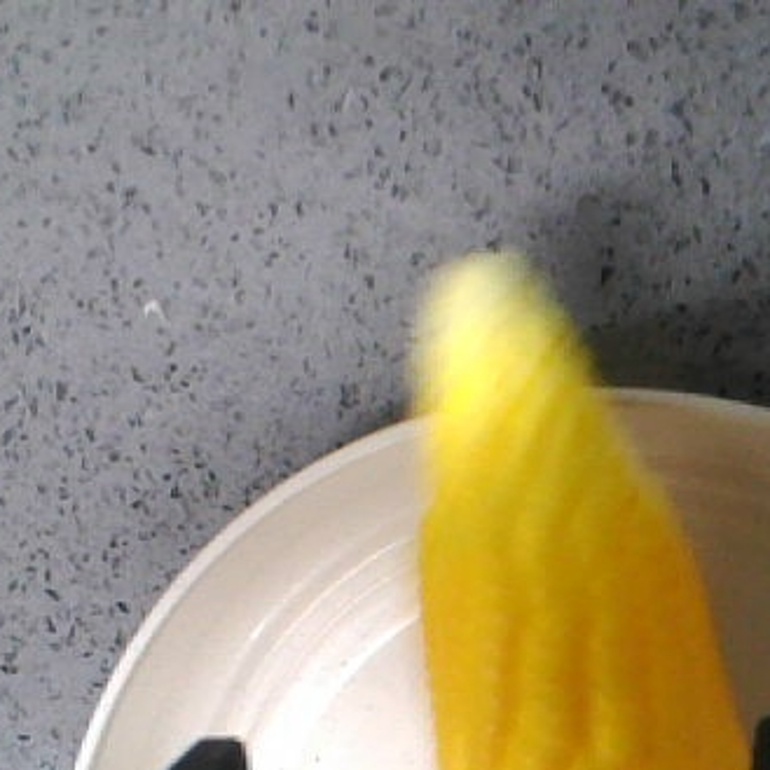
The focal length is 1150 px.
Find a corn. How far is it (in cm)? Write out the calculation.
Position in the image: (590, 743)
Opposite edges: (436, 727), (724, 673)
Size in the image = √((724 − 436)² + (727 − 673)²) = 293 px
Real size ≈ 4.1 cm
Depth = focal length × real size ÷ size in the image = 1150 × 4.1 ÷ 293 = 16.1 cm
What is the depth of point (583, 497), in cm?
15.7
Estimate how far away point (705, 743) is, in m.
0.153
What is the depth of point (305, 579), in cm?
20.3
